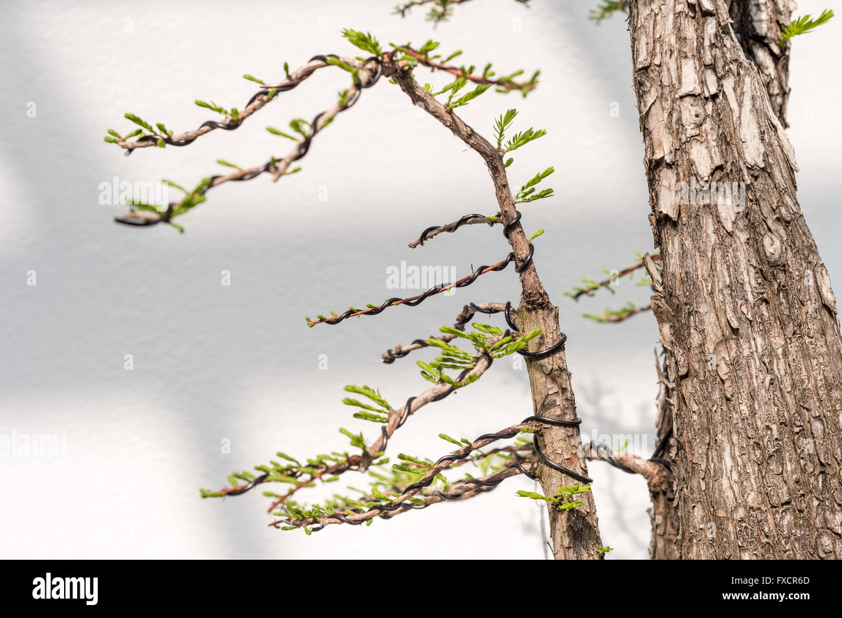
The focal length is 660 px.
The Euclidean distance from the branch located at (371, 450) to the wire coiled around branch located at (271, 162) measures 14.3cm.
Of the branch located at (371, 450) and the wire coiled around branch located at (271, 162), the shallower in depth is the wire coiled around branch.
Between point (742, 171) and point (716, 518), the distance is 21.4cm.
